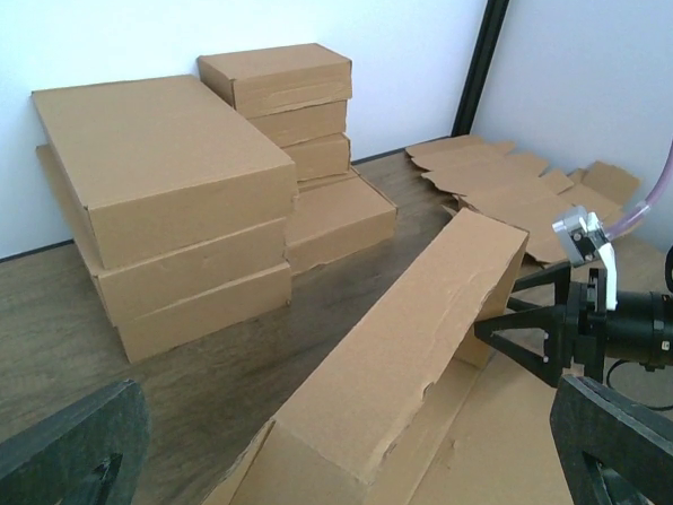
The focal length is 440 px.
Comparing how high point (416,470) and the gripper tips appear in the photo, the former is lower.
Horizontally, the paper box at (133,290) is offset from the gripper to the left.
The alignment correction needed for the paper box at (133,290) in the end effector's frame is 7.5 inches to the left and 5.1 inches down.
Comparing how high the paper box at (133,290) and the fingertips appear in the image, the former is higher.
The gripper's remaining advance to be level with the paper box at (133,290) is 10.4 inches.
